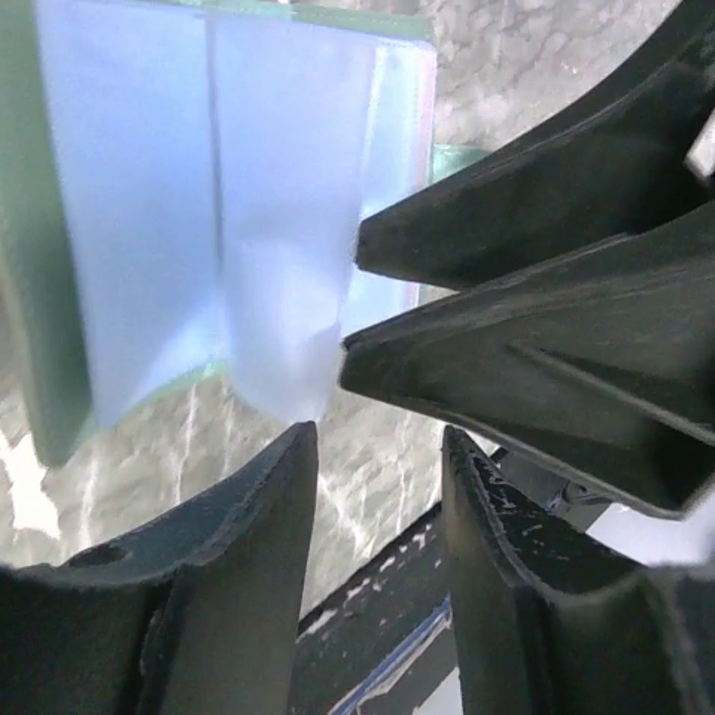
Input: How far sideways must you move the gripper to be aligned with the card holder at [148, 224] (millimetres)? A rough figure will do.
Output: Left 61 mm
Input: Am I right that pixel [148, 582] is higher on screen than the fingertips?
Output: No
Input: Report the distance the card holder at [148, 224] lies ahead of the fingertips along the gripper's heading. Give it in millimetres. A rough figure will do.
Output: 52 mm
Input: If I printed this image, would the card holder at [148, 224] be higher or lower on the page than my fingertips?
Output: Higher
